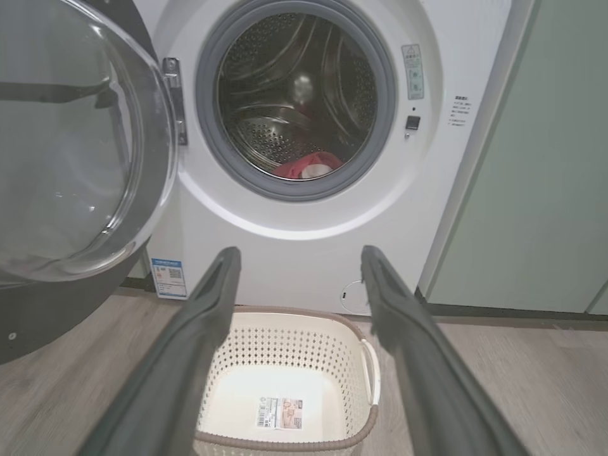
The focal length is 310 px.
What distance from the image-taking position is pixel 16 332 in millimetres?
323

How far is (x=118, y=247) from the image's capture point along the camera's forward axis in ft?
1.171

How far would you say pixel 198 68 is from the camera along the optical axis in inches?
19.54

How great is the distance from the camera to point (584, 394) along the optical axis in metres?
0.647

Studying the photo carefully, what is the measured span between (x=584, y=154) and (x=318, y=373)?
2.132 feet

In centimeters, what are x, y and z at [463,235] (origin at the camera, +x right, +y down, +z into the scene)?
(32.9, 1.6, 63.3)

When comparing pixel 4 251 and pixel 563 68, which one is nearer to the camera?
pixel 4 251

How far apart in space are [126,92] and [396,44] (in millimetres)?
388

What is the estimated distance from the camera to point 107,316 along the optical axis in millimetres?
772

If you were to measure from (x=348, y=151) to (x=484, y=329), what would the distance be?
0.610 metres

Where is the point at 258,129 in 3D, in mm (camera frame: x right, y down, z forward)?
(-82, -178, 557)

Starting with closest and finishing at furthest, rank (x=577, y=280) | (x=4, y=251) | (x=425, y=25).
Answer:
(x=4, y=251), (x=425, y=25), (x=577, y=280)

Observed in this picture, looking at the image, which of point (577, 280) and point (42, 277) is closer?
point (42, 277)

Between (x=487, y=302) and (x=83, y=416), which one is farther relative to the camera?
(x=487, y=302)

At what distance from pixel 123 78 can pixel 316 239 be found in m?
0.425

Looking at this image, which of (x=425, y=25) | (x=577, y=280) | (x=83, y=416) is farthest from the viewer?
(x=577, y=280)

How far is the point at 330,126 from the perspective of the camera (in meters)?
0.540

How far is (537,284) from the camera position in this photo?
699mm

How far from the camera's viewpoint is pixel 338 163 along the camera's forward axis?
1.870 feet

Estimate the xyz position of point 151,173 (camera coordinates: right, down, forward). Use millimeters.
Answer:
(-206, -74, 418)

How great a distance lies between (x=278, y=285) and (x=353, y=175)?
31.2 cm

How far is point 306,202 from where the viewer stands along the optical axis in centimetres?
62.8

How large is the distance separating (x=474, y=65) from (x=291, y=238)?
442 mm
